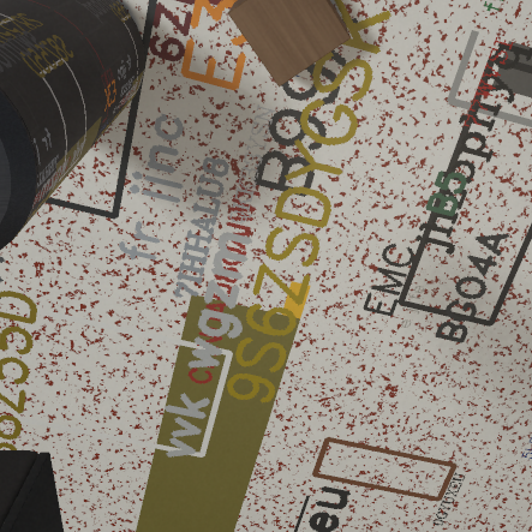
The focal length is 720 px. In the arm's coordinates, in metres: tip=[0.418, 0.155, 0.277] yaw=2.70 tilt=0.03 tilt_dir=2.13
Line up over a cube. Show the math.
Cube: pixel (290, 21)
Where the gripper would land: (301, 116)
Gap right in the image ≈ -0.004 m
Gap up in the image ≈ 0.041 m
Image right, in the arm's axes = (cos(yaw), sin(yaw)) = (cos(2.70), sin(2.70)) = (-0.904, 0.427)
Image up, in the arm's axes = (-sin(yaw), cos(yaw)) = (-0.427, -0.904)
Move = gap right × image right + gap up × image up = -0.004 × (-0.904, 0.427) + 0.041 × (-0.427, -0.904) = (-0.014, -0.039) m
Goal = tip + move = (0.418, 0.155) + (-0.014, -0.039) = (0.404, 0.116) m
Distance to move = √((-0.014)² + (-0.039)²) = 0.041 m
Lined up before the move (within 0.02 m)? 0.041 ≥ 0.02, so no
